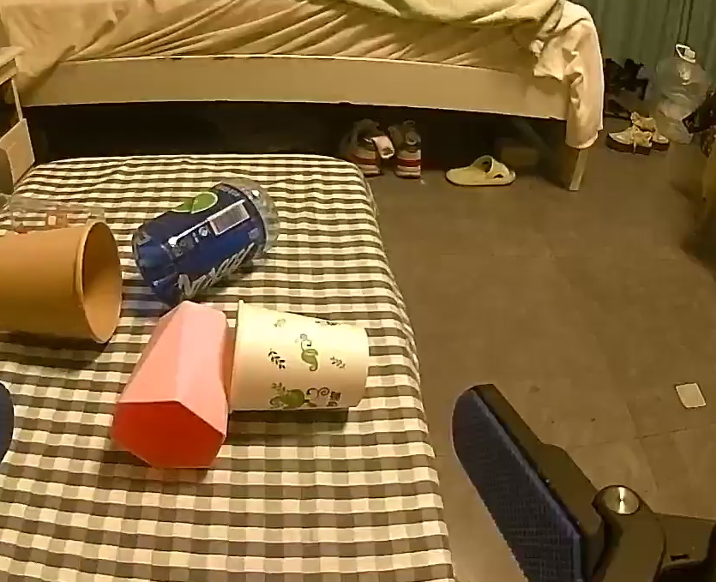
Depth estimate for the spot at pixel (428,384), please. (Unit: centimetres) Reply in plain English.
I'd say 103.4 cm.

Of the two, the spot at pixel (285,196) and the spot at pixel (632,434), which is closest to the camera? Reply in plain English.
The spot at pixel (285,196) is the nearer one.

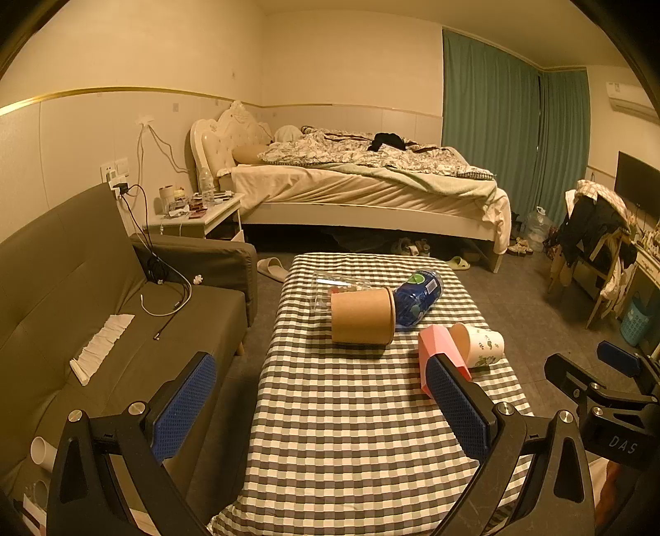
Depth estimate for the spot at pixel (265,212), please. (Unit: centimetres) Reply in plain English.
I'd say 148.9 cm.

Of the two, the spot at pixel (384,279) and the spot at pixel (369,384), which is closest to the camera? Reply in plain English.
The spot at pixel (369,384) is the nearer one.

